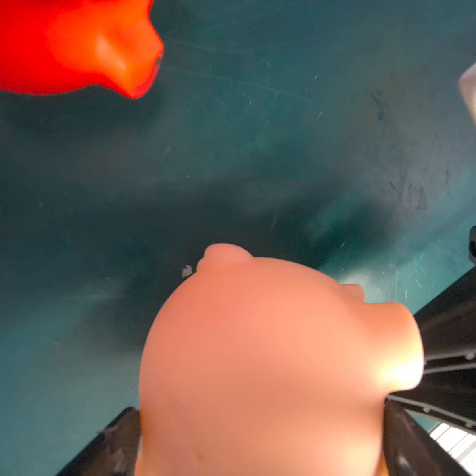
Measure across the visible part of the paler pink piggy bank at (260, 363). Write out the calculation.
Actual size: about 9.3 cm
Edge pixels: (142, 358), (422, 370)
Size in pixels = sqrt((422 - 142)^2 + (370 - 358)^2) = 280 px
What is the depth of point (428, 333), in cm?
11.9
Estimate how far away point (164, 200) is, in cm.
13.7
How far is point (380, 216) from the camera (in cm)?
18.2
